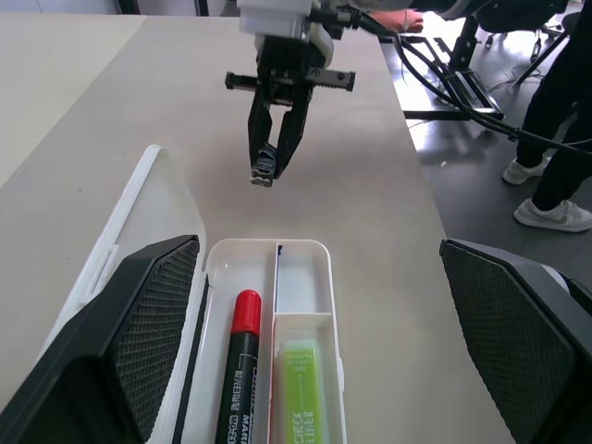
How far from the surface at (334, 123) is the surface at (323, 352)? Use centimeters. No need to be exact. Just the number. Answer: 24
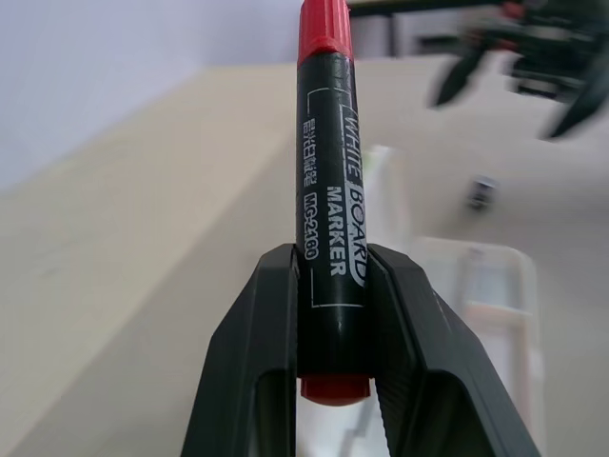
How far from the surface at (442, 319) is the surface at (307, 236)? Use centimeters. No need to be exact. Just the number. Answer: 4
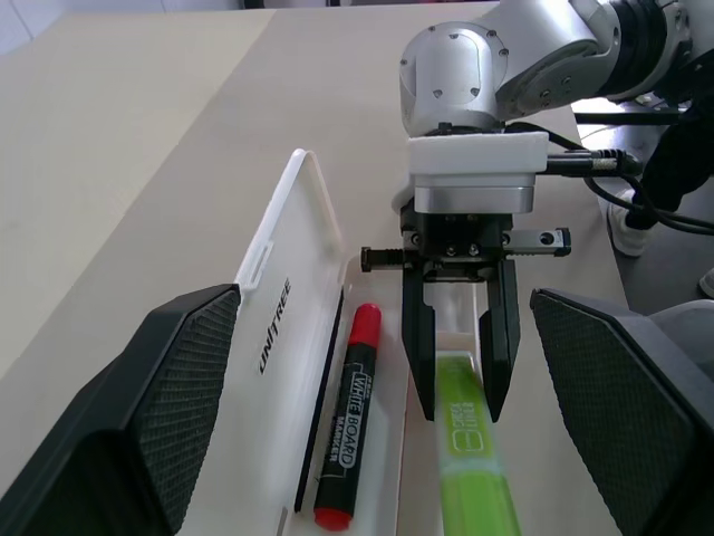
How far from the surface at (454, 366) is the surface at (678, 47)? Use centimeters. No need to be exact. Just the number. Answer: 21
